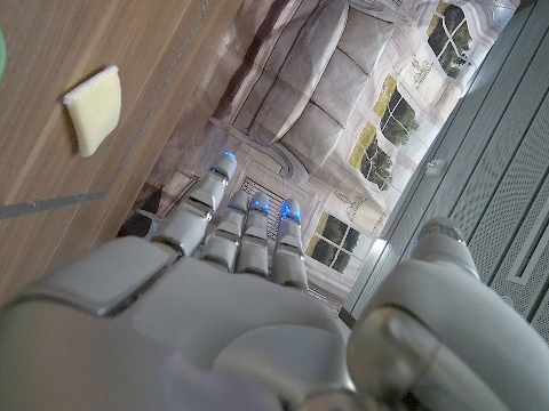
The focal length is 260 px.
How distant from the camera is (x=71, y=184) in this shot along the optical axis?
0.398m

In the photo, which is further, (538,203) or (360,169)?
(538,203)

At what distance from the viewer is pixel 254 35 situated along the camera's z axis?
0.806 m

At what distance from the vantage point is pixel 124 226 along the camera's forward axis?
2.617ft

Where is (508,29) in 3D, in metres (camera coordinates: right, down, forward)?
(1.862, -1.295, 2.053)

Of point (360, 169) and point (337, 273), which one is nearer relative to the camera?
point (360, 169)

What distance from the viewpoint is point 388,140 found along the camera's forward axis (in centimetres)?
98.3

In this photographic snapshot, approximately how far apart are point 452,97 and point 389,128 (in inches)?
11.43

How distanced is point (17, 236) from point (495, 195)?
1951mm

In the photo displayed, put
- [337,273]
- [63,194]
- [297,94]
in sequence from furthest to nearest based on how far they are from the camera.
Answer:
[337,273], [297,94], [63,194]

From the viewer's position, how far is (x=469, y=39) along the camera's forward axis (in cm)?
101.3

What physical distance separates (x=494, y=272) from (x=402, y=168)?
79.4cm

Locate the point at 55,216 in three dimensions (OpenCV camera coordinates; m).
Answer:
(-0.338, 0.016, 0.400)

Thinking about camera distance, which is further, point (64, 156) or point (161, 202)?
point (161, 202)

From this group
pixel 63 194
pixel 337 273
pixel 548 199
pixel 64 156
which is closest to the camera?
pixel 64 156

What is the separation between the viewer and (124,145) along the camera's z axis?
20.06 inches

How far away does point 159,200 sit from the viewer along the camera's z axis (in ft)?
2.680

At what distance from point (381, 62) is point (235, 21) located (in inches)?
19.47

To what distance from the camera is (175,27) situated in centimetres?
46.8

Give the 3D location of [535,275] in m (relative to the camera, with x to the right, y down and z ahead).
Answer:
(1.166, 0.291, 1.114)

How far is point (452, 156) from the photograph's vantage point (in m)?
1.872

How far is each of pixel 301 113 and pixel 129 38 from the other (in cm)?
53.6

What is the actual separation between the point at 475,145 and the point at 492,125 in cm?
15.0
